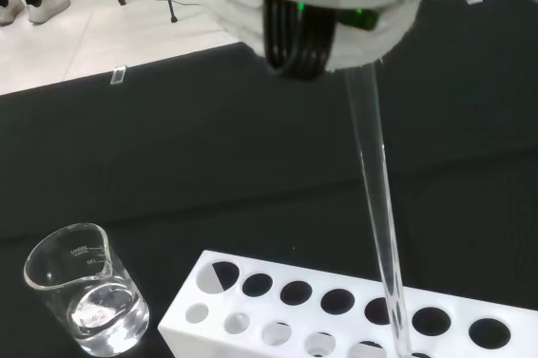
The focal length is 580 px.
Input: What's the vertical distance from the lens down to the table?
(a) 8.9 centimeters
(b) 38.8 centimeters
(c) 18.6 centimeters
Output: b
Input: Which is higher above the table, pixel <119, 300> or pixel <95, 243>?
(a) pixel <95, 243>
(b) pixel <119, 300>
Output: a
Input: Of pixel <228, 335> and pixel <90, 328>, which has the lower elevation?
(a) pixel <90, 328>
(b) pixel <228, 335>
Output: a
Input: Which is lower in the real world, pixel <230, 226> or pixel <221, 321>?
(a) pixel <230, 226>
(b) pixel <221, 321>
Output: a
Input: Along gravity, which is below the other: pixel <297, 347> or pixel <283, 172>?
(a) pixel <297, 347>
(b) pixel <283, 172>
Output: b
